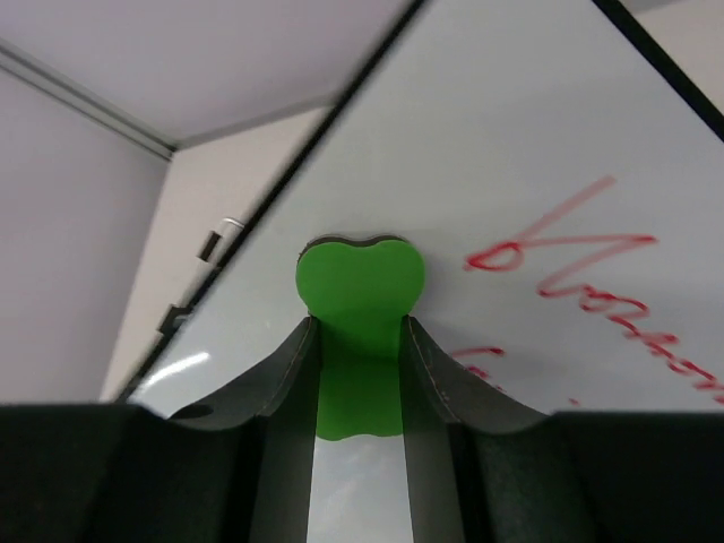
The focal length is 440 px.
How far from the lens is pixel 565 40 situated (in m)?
0.13

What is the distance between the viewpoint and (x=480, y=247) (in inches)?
5.95

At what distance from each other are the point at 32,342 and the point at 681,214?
72.1 cm

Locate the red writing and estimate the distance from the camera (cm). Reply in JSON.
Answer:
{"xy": [568, 269], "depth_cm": 15.4}

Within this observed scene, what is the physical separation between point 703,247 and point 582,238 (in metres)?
0.04

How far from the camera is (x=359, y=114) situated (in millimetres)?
141

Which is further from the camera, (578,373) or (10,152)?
(10,152)

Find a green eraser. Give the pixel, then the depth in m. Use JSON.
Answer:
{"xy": [360, 277], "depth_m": 0.143}

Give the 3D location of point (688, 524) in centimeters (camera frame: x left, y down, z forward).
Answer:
(-2.2, 1.7, 3.0)

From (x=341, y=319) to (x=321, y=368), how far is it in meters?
0.02

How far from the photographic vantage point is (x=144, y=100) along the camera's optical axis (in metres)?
0.62

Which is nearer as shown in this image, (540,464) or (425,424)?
(540,464)

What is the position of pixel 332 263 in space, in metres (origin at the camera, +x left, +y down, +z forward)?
(0.010, -0.005, 0.141)

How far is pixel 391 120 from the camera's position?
0.14m

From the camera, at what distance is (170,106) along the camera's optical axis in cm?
62.9

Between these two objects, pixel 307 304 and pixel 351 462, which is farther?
pixel 351 462

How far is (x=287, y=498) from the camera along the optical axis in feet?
0.27

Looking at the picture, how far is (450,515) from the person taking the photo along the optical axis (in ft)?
0.22
